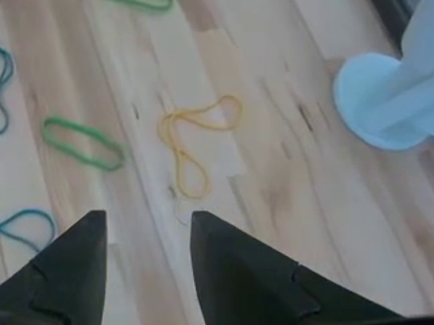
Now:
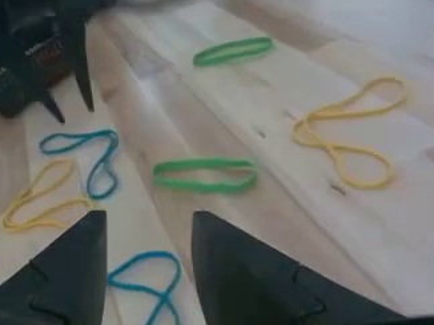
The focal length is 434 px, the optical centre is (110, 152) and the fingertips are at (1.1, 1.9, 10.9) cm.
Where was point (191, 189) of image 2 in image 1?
[72, 155]
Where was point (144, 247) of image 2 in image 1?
[28, 203]
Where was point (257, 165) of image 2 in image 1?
[126, 148]
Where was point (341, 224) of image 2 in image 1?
[165, 222]
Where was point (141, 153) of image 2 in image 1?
[33, 93]
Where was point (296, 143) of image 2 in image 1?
[158, 135]
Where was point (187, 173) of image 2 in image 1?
[71, 134]
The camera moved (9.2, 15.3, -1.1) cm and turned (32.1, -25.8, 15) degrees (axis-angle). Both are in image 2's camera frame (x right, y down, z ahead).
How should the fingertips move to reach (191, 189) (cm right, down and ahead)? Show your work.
In image 1: (72, 155)
Lens distortion: small
With the camera's turn undone = (72, 155) rotated by (-32.1, 25.8, -15) degrees = (334, 424)
Shift in y = 424 − 189 = 235 px
Pixels from centre = 424 − 152 = 272 px
Depth = (focal length × move down − pixels from centre × move ahead) ÷ shift = (434 × 15.3 − 272 × (-1.1)) ÷ 235 = (6640.2 − (-299.2)) ÷ 235 = 6939.4 ÷ 235 = 29.5 cm
Right of the camera = (x − centre x) × depth ÷ focal length = (191 − 110) × 29.5 ÷ 434 = 5.5 cm
Down from the camera = (y − centre y) × depth ÷ focal length = (189 − 152) × 29.5 ÷ 434 = 2.5 cm
Offset = (right, down, depth) − fingertips = (5.5, 2.5, 29.5) − (1.1, 1.9, 10.9) = (4.4, 0.6, 18.6) cm
Between the fingers? no
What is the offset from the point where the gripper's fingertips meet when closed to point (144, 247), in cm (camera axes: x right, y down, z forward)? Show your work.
In image 1: (28, 203)
Lens distortion: small
With the camera's turn undone = (28, 203) rotated by (-32.1, 25.8, -15) degrees = (299, 507)
Shift in y = 507 − 247 = 260 px
Pixels from centre = 507 − 152 = 355 px
Depth = (focal length × move down − pixels from centre × move ahead) ÷ shift = (434 × 15.3 − 355 × (-1.1)) ÷ 260 = (6640.2 − (-390.5)) ÷ 260 = 7030.7 ÷ 260 = 27.0 cm
Right of the camera = (x − centre x) × depth ÷ focal length = (144 − 110) × 27.0 ÷ 434 = 2.1 cm
Down from the camera = (y − centre y) × depth ÷ focal length = (247 − 152) × 27.0 ÷ 434 = 5.9 cm
Offset = (right, down, depth) − fingertips = (2.1, 5.9, 27.0) − (1.1, 1.9, 10.9) = (1.0, 4.0, 16.1) cm
Between the fingers? no
